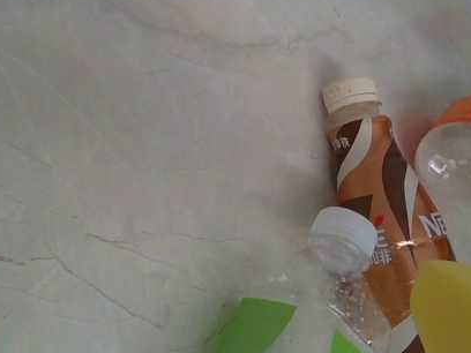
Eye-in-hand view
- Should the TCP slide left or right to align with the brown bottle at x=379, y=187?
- right
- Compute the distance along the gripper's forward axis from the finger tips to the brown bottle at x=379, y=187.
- 14.1 centimetres
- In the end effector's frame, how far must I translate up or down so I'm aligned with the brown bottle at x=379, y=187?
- down: 7.6 centimetres
